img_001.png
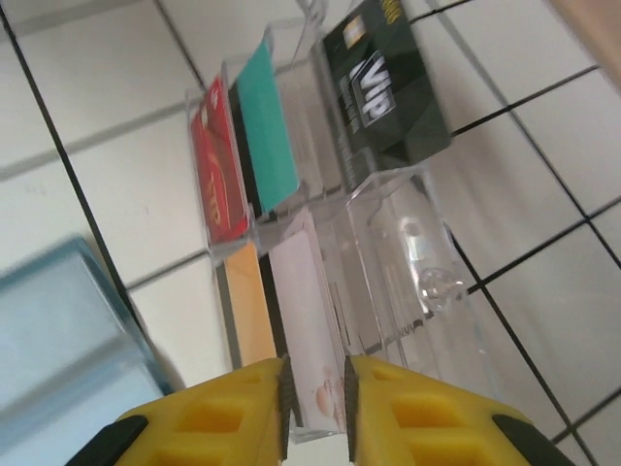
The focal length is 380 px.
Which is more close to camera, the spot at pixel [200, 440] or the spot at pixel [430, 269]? spot at pixel [200, 440]
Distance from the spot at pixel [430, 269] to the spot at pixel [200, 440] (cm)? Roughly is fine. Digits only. 12
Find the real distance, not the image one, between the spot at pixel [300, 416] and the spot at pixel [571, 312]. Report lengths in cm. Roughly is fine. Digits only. 20
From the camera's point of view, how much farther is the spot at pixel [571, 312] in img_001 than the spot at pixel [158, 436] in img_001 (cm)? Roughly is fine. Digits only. 19
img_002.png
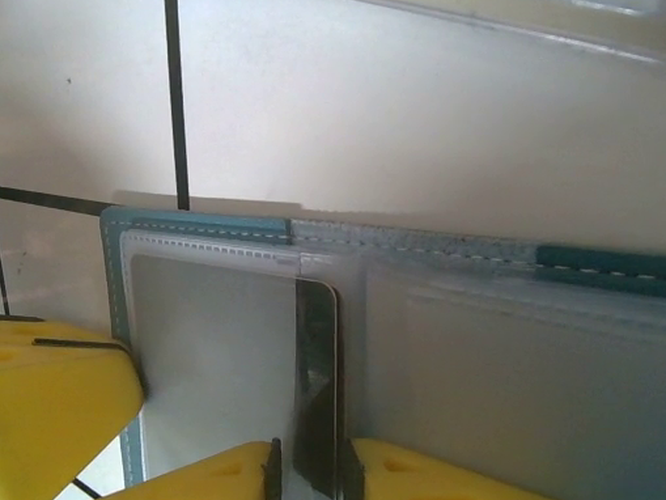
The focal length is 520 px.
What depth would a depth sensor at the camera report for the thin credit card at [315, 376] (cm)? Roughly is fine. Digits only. 10
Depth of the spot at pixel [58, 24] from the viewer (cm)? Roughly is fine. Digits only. 13
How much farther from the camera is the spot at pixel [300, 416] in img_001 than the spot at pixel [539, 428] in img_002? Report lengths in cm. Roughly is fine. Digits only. 10
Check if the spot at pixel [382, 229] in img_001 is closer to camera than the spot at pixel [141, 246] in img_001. Yes.
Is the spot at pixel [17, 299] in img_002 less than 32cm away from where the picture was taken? Yes.
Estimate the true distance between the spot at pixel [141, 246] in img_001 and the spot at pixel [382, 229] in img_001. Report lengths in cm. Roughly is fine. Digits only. 15
